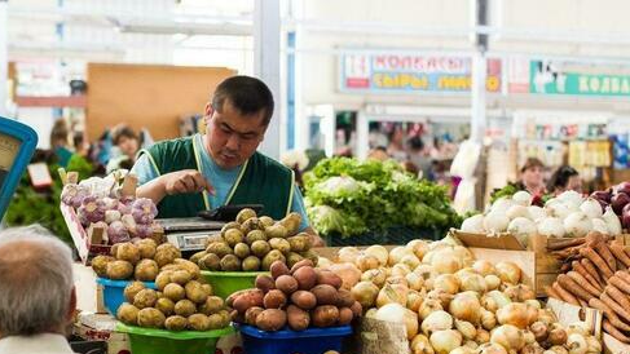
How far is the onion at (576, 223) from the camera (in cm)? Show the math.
Endpoints: (563, 224), (593, 224)
Physical size ≈ 11.6 cm
Size in the image = 593 − 563 = 30 px
Focal length ≈ 1160 px
Distance from the camera = focal length × physical size ÷ size in the image = 1160 × 11.6 ÷ 30 = 448.5 cm
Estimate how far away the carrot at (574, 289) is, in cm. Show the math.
Endpoints: (557, 276), (598, 297)
Physical size ≈ 16.8 cm
Size in the image = √((598 − 557)² + (297 − 276)²) = 46 px
Distance from the camera = focal length × physical size ÷ size in the image = 1160 × 16.8 ÷ 46 = 423.7 cm
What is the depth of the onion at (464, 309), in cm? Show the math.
Endpoints: (449, 306), (480, 306)
Physical size ≈ 10.5 cm
Size in the image = 480 − 449 = 31 px
Distance from the camera = focal length × physical size ÷ size in the image = 1160 × 10.5 ÷ 31 = 392.9 cm
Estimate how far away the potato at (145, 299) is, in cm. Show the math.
Endpoints: (134, 298), (157, 298)
Physical size ≈ 6.8 cm
Size in the image = 157 − 134 = 23 px
Distance from the camera = focal length × physical size ÷ size in the image = 1160 × 6.8 ÷ 23 = 343.0 cm
